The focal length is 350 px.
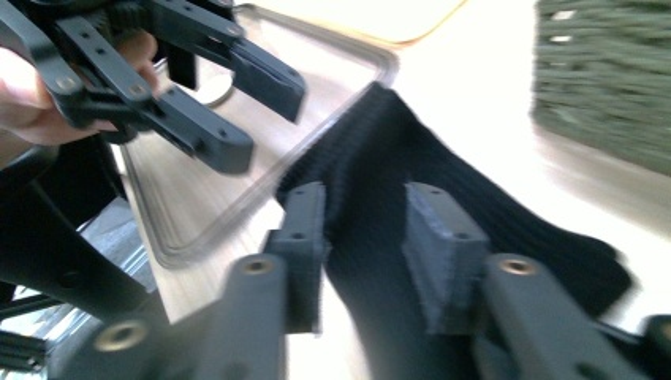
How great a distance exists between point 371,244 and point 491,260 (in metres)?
0.078

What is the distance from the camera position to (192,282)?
0.647ft

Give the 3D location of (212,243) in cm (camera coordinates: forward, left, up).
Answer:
(20.4, 7.2, -3.2)

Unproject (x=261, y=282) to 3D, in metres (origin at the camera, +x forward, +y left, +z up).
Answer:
(0.063, 0.013, -0.017)

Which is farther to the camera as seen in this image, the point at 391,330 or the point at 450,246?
the point at 391,330

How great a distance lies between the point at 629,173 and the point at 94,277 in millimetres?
507

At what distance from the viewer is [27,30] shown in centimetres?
12.4

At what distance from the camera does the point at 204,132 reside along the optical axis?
12.6cm

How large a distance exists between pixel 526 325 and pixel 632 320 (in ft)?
0.246

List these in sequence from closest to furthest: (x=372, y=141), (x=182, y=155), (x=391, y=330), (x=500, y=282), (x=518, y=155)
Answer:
(x=500, y=282)
(x=391, y=330)
(x=518, y=155)
(x=372, y=141)
(x=182, y=155)

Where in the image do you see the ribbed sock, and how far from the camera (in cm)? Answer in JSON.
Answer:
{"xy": [412, 149], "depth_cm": 17.9}

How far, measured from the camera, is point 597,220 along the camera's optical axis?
12.9cm

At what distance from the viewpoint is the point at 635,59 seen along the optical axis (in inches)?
4.24

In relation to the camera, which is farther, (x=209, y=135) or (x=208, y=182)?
(x=208, y=182)

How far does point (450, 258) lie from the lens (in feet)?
0.237

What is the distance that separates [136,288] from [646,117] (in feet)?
1.769

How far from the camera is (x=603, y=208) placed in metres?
0.130

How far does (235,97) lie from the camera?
29.2 centimetres
